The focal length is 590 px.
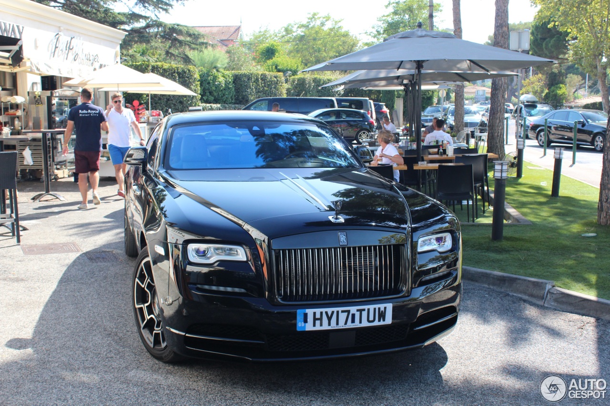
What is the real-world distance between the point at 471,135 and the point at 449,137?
8.97 metres

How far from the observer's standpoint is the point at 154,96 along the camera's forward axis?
91.3 feet

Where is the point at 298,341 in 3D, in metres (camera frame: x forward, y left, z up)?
(3.34, 0.04, -0.79)

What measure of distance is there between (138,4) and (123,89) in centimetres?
2297

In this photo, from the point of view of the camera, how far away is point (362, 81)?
13.6 meters

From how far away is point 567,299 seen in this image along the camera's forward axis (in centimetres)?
508

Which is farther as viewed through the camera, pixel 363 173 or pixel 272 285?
pixel 363 173

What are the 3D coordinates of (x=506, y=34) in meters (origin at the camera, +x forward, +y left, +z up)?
(15.14, -5.21, 4.37)

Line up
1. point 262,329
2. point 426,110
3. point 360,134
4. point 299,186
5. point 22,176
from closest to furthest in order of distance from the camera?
point 262,329, point 299,186, point 22,176, point 360,134, point 426,110

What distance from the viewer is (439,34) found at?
32.9 feet

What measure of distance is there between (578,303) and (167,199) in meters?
3.53

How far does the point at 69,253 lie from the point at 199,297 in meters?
4.23

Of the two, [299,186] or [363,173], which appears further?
[363,173]

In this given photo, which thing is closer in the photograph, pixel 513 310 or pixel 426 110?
pixel 513 310

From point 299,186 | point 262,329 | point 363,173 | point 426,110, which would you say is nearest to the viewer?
point 262,329

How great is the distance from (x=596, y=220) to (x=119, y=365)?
689 cm

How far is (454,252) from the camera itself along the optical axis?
376cm

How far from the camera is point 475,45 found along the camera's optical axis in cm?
887

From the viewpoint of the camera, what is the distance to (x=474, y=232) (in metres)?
7.80

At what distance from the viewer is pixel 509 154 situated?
49.3 feet

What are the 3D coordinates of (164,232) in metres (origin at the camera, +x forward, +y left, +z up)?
(3.57, 0.86, -0.18)

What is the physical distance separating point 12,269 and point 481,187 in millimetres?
7252

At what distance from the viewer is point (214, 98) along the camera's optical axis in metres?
32.8
